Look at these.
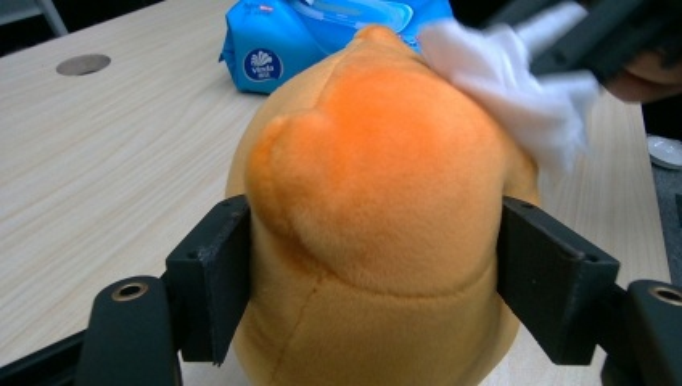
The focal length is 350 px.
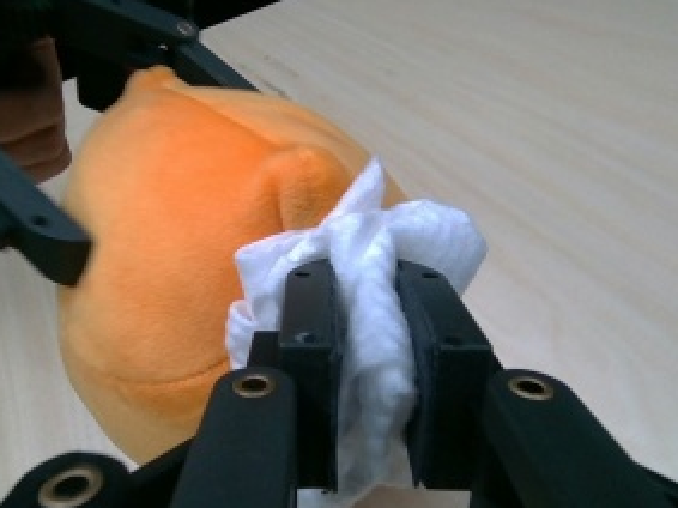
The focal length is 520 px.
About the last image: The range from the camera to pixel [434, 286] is 9.1 cm.
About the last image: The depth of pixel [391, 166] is 32.5 cm.
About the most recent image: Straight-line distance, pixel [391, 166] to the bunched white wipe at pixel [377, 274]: 23.9 cm.
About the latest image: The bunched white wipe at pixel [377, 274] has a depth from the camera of 9.5 cm.
